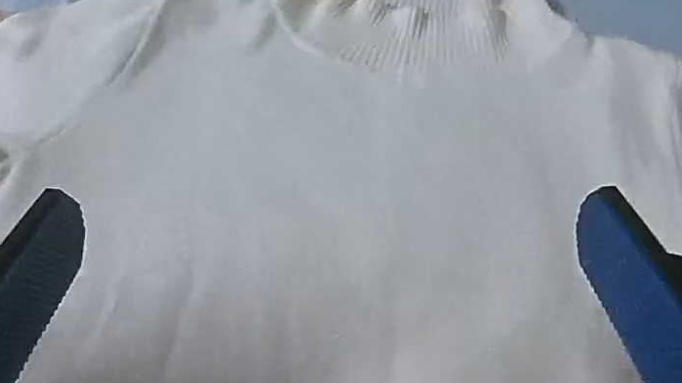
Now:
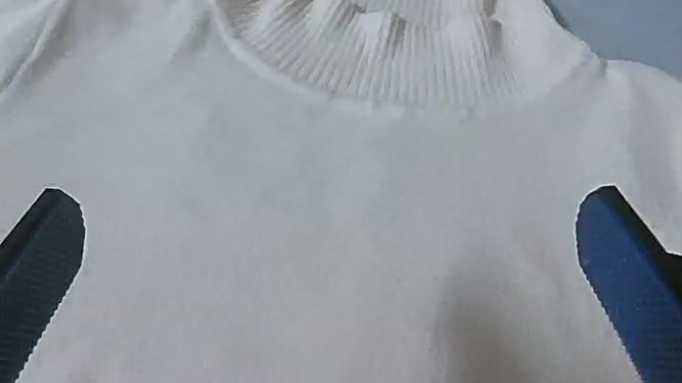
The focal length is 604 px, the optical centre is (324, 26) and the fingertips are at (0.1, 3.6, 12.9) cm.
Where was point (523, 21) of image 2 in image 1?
[523, 9]
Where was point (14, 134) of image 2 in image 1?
[126, 108]
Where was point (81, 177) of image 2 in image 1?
[176, 143]
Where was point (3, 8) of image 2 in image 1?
[108, 17]
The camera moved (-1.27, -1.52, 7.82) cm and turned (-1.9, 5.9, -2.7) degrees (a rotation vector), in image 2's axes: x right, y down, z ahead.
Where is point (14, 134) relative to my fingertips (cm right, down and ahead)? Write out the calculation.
Match in image 1: (126, 108)
Lens distortion: too large to triangulate
Depth ≈ 21.6 cm
Right of the camera ≈ -12.4 cm
Down from the camera ≈ 4.3 cm
From the fingertips = (right, down, depth) − fingertips = (-12.4, 4.3, 21.6) − (0.1, 3.6, 12.9) = (-12.5, 0.7, 8.7) cm
Between the fingers? no
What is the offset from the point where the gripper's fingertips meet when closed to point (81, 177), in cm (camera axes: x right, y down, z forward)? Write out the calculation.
Match in image 1: (176, 143)
Lens distortion: too large to triangulate
Depth ≈ 20.9 cm
Right of the camera ≈ -9.2 cm
Down from the camera ≈ 5.7 cm
From the fingertips = (right, down, depth) − fingertips = (-9.2, 5.7, 20.9) − (0.1, 3.6, 12.9) = (-9.3, 2.1, 8.0) cm
Between the fingers? no
